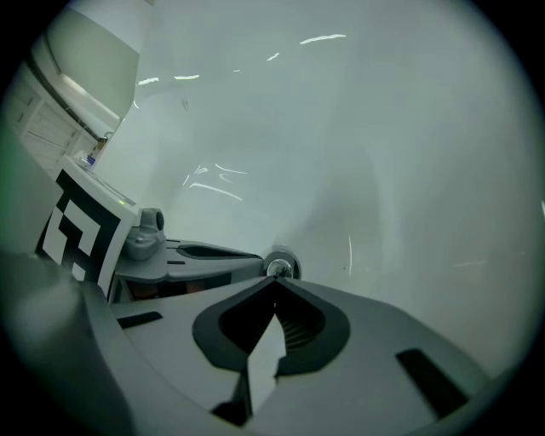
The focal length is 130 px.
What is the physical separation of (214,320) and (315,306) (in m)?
0.053

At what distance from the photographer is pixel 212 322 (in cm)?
4.7

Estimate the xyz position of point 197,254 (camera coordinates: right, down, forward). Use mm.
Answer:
(-79, 41, 121)

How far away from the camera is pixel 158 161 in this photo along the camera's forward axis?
454 mm

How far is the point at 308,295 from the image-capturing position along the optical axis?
71 mm

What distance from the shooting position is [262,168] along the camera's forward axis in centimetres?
22.1

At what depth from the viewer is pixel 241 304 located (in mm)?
65

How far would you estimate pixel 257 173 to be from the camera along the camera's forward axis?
0.227 m

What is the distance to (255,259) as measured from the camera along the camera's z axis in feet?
0.443

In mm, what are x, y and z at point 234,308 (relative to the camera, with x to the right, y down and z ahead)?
(-22, 52, 61)

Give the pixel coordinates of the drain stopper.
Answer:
[280, 266]

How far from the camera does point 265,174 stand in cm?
21.8

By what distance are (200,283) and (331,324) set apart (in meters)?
0.088
